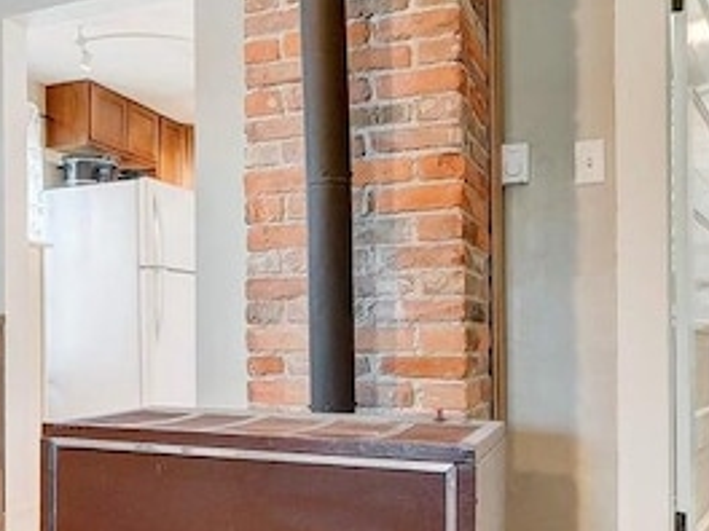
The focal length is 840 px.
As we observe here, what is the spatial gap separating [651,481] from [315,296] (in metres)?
1.01

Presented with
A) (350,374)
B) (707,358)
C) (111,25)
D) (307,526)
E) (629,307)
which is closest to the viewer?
(307,526)

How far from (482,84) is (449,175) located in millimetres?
364

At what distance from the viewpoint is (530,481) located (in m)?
2.30

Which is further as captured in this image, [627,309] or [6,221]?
[6,221]

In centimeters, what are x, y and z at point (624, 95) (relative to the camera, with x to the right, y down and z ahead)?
(67, -42, 228)

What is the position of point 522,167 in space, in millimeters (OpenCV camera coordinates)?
(441, -252, 2363)

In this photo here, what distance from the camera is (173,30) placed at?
4023mm

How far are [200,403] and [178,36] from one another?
6.76 feet

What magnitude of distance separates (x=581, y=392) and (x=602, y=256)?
0.36m

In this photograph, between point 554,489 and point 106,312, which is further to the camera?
point 106,312

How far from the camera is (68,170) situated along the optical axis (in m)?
4.59

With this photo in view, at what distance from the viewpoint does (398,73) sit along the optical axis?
2.12 m

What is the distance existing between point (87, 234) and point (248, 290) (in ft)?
8.07

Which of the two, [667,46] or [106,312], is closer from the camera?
[667,46]

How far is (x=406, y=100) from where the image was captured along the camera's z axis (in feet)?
6.91

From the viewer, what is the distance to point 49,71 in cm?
453

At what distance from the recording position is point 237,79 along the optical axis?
2772 millimetres

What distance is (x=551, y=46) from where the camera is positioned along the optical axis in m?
2.38

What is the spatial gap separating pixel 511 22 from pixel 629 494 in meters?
1.29

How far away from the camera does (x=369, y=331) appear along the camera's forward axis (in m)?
2.10

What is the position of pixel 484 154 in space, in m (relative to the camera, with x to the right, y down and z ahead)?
(0.33, -0.28, 2.30)

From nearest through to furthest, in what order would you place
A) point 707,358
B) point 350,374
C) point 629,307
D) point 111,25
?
point 350,374 → point 629,307 → point 707,358 → point 111,25
